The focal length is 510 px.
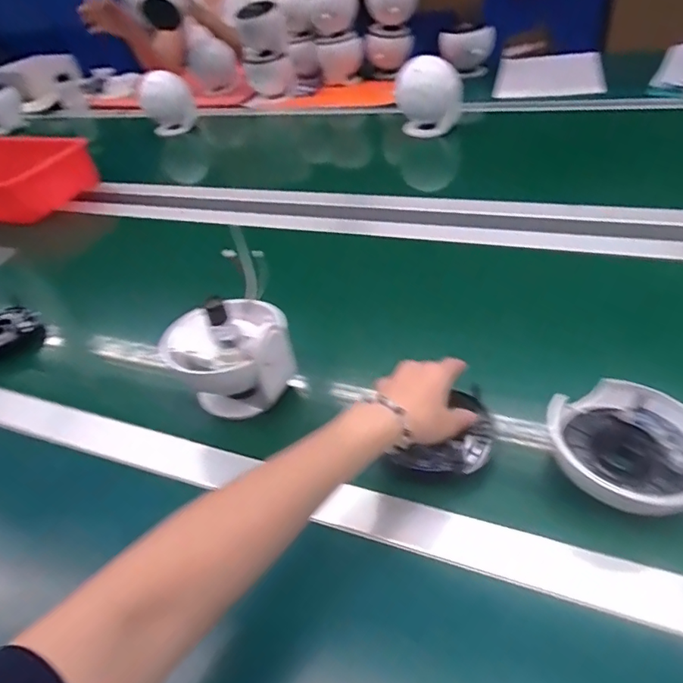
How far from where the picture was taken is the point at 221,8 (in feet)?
4.937

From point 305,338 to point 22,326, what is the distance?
0.455 m

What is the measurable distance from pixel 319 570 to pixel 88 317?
113.2 centimetres

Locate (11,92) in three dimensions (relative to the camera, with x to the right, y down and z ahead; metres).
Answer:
(-0.910, -0.689, 1.419)

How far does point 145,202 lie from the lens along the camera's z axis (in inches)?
36.86

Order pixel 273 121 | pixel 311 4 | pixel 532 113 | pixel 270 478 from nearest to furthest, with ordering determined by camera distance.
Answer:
1. pixel 270 478
2. pixel 532 113
3. pixel 311 4
4. pixel 273 121

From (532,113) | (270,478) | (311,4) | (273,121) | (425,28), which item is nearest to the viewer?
(270,478)

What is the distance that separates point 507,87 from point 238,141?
2.259 ft

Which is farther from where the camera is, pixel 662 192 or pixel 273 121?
pixel 273 121

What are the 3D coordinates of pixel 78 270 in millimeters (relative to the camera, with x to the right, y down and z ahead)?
(-596, -160, 1165)

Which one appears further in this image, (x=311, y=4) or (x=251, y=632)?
(x=311, y=4)

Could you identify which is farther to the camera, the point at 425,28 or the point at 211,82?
the point at 425,28

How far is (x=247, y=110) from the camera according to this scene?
50.00 inches

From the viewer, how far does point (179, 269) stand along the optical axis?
1300 mm

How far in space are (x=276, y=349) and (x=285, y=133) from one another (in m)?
1.097

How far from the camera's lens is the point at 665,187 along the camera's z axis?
3.355 ft

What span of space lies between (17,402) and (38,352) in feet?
0.282

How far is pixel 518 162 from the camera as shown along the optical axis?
41.18 inches

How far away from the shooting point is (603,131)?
99.9cm

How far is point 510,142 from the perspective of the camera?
1029 mm

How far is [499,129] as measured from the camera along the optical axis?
1.018 meters

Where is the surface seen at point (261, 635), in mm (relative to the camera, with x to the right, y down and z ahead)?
(-58, 214, 375)

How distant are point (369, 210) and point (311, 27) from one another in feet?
2.454
